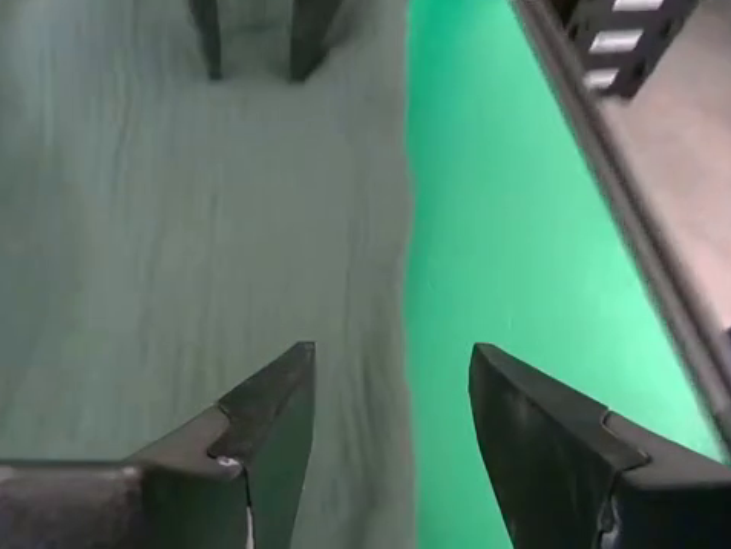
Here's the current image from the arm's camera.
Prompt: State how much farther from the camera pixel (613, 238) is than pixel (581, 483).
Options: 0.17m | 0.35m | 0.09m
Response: 0.17m

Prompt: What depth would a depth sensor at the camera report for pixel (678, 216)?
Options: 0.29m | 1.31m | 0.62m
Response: 1.31m

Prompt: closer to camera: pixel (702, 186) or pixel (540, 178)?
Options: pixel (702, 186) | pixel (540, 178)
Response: pixel (540, 178)

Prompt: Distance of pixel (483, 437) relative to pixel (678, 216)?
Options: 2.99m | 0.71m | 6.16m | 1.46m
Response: 1.46m

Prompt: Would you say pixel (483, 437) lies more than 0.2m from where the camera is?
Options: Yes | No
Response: No

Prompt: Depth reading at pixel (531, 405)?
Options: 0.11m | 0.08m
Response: 0.08m

